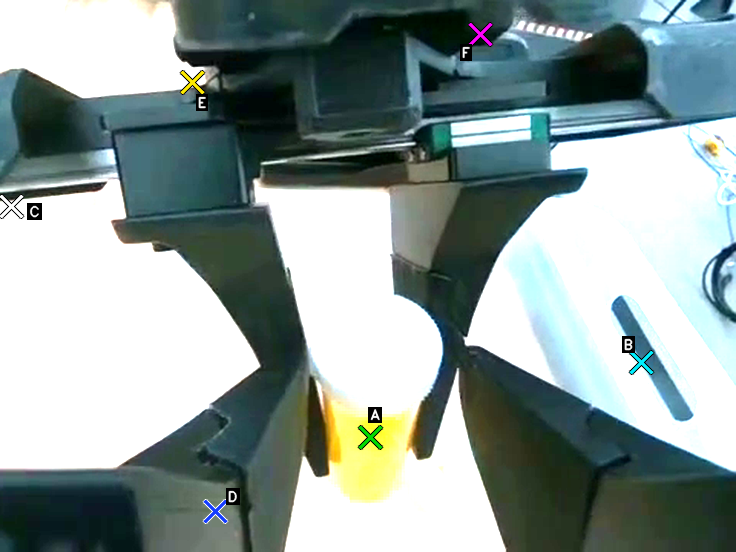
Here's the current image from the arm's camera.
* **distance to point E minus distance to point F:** 26.5cm
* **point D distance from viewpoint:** 4.9cm
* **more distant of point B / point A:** point B
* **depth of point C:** 25.2cm
